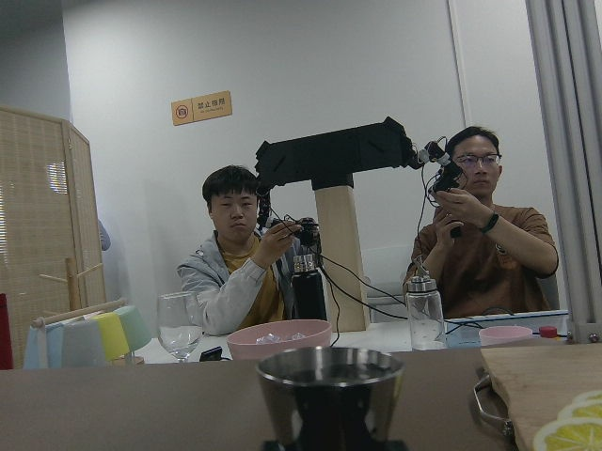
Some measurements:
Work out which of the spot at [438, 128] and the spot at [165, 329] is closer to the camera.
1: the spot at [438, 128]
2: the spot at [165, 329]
2
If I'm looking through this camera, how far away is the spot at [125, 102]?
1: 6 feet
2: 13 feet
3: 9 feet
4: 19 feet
3
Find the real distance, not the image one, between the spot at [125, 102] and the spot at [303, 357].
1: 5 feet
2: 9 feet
2
